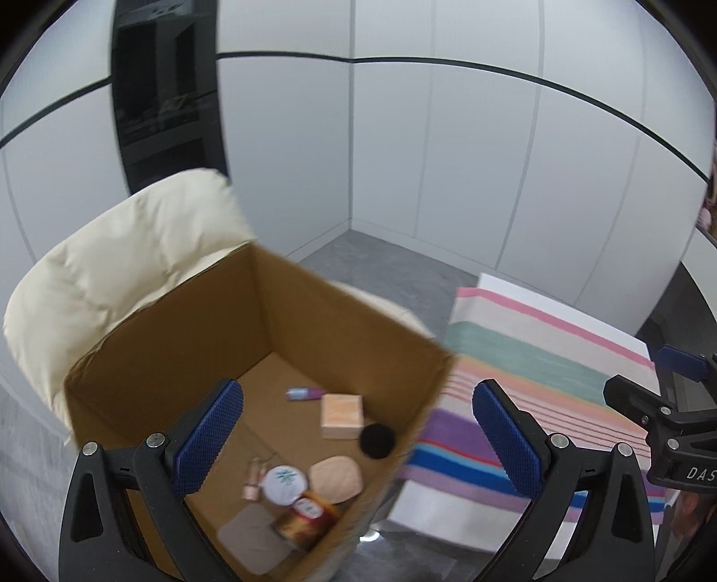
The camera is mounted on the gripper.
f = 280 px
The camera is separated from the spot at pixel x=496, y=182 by 101 cm.
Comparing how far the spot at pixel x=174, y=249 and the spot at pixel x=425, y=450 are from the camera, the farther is the spot at pixel x=174, y=249.
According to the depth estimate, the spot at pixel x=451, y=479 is 28 cm from the camera.
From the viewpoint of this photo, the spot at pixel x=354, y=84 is 107 cm away.
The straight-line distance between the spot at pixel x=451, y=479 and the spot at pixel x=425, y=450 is 5 cm.
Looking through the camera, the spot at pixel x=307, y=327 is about 35 cm away.
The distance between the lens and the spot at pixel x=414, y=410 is 30 cm.
